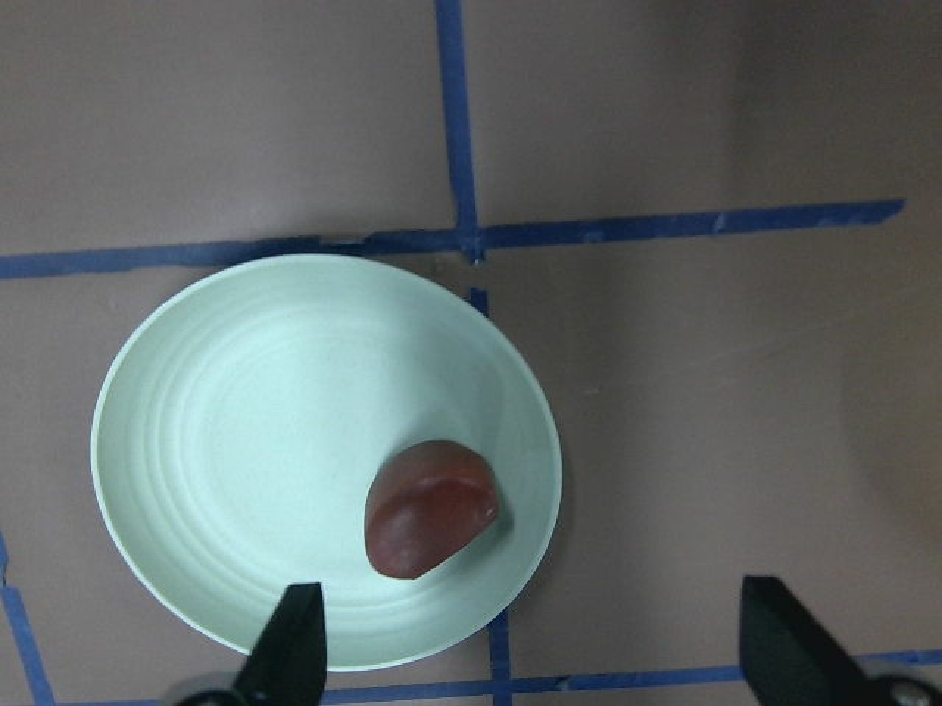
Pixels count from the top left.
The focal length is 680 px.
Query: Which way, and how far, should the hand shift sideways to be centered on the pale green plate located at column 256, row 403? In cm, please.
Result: left by 11.2 centimeters
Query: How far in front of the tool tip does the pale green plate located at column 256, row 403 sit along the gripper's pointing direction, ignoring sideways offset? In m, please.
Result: 0.150 meters
